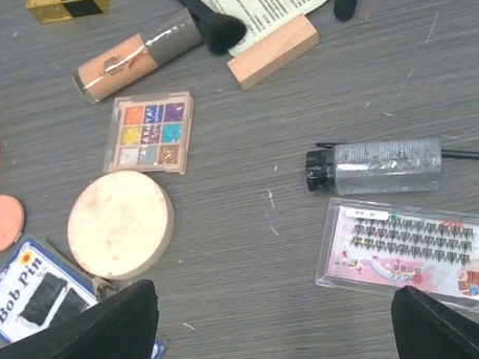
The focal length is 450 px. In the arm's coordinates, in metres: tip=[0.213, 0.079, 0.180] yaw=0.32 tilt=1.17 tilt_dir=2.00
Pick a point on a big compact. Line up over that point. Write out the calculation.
Big compact: pixel (121, 223)
Where the gripper would land: (336, 336)
Offset right in the picture ≈ -0.165 m
Offset up in the picture ≈ 0.090 m
Picture right, in the arm's axes = (cos(yaw), sin(yaw)) = (cos(0.32), sin(0.32)) = (0.949, 0.315)
Picture up, in the arm's axes = (-sin(yaw), cos(yaw)) = (-0.315, 0.949)
Move = offset right × picture right + offset up × picture up = -0.165 × (0.949, 0.315) + 0.090 × (-0.315, 0.949) = (-0.185, 0.033) m
Goal = tip + move = (0.213, 0.079) + (-0.185, 0.033) = (0.028, 0.112) m
Length of the move = √((-0.185)² + 0.033²) = 0.188 m
Already lined up (within 0.02 m)? 0.188 ≥ 0.02, so no
